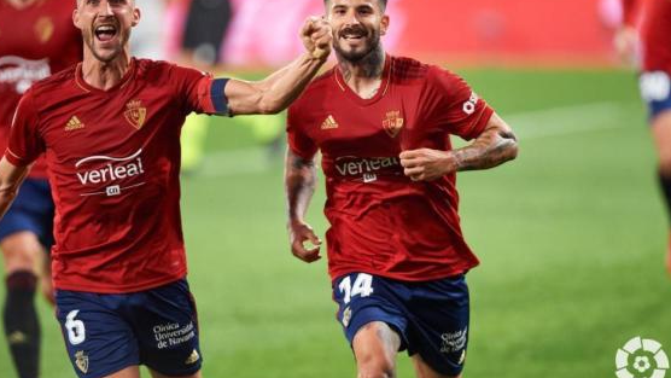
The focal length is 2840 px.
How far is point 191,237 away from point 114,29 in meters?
15.0

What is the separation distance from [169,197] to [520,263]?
12.2 metres

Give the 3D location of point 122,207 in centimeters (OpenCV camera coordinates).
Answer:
(-94, 8, 1251)

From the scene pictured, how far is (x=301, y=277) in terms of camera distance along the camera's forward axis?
2418cm

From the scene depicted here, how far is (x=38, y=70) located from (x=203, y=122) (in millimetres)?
22877

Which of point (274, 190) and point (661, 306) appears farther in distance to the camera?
point (274, 190)

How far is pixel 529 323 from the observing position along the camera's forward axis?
20326 millimetres

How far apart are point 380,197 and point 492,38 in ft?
135

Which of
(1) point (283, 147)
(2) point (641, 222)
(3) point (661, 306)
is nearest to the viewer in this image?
(3) point (661, 306)

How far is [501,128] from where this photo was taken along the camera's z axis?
13127mm

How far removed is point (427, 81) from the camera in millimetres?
13198

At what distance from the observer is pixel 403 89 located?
1320 cm

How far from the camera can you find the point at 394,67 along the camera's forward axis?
13.4 m

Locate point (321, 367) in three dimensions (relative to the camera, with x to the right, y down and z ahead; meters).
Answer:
(-0.09, 1.15, 18.21)

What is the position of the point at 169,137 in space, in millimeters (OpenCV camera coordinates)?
(-744, -233, 12719)

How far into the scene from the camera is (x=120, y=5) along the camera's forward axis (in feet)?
40.6

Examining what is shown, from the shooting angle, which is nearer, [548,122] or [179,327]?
[179,327]

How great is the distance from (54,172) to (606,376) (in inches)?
224

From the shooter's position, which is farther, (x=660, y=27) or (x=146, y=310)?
(x=660, y=27)

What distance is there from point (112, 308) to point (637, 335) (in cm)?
759

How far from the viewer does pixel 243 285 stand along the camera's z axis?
23371 millimetres

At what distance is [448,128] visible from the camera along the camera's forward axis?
43.3 feet

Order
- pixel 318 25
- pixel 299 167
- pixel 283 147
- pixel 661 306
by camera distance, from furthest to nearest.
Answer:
pixel 283 147 > pixel 661 306 > pixel 299 167 > pixel 318 25
